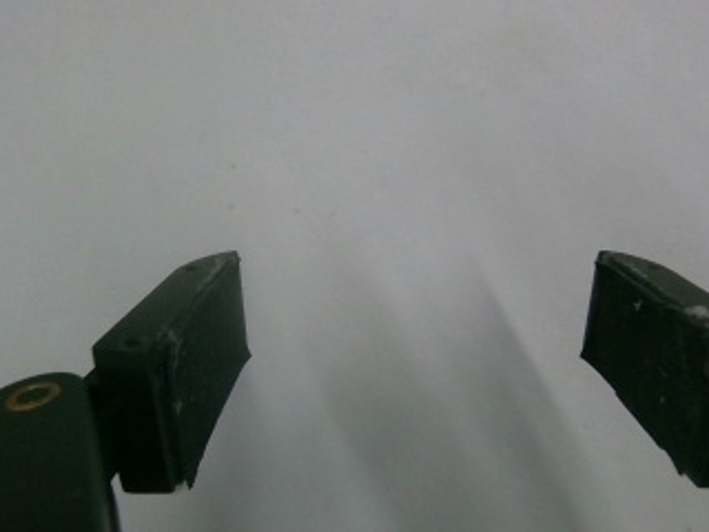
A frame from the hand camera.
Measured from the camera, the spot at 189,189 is one hundred forty-six millimetres away.
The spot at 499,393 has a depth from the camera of one hundred twenty-two millimetres.
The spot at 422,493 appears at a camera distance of one hundred sixteen millimetres.
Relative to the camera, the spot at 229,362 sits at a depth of ninety-four millimetres.
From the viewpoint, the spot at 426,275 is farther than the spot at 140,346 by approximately sixty-seven millimetres.
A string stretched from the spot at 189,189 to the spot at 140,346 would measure eighty-nine millimetres.
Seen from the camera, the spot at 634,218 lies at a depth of one hundred thirty-seven millimetres.
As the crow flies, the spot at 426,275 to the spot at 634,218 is sixty-five millimetres.
